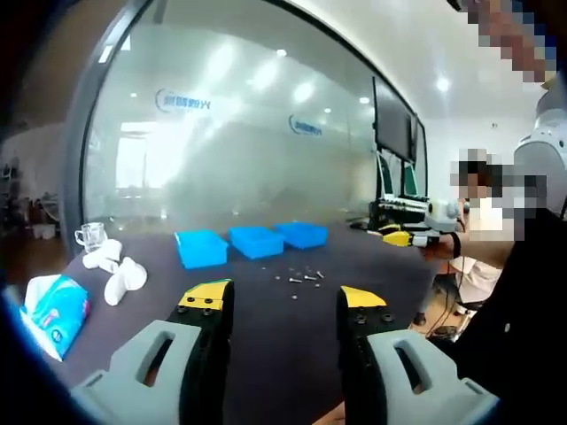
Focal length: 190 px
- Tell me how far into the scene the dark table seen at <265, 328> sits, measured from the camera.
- 23.0cm
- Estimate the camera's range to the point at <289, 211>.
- 93.9cm
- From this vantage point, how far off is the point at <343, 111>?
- 113.6cm
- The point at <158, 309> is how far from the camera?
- 22.4cm
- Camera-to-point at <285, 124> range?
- 86.7cm
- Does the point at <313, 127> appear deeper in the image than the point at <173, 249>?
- Yes
